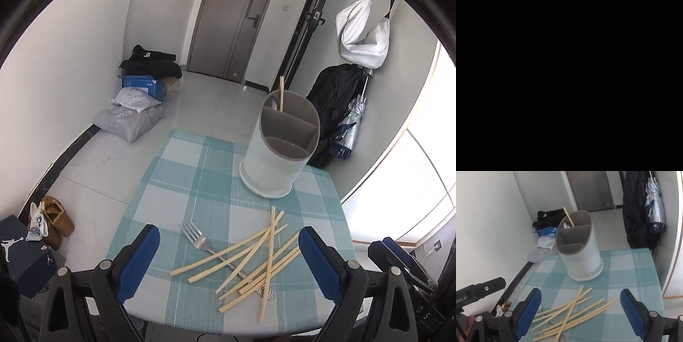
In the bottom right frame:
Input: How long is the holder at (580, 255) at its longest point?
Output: 202 millimeters
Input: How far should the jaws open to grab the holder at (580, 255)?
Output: 104 millimeters
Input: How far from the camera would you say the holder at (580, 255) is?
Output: 276 millimeters
